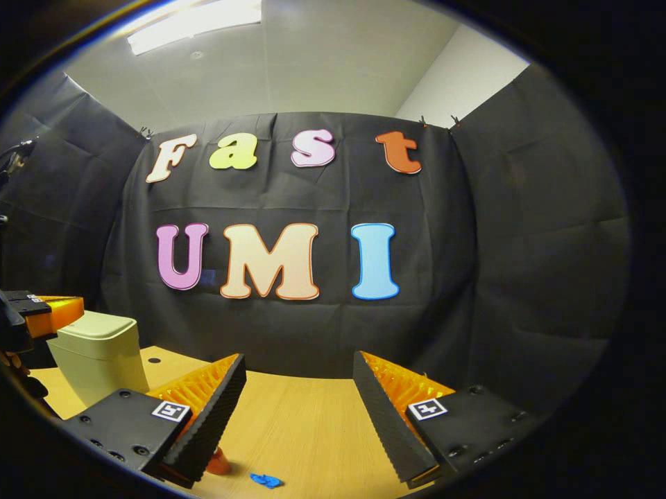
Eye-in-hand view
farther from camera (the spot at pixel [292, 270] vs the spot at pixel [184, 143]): The spot at pixel [184, 143].
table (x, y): [301, 430]
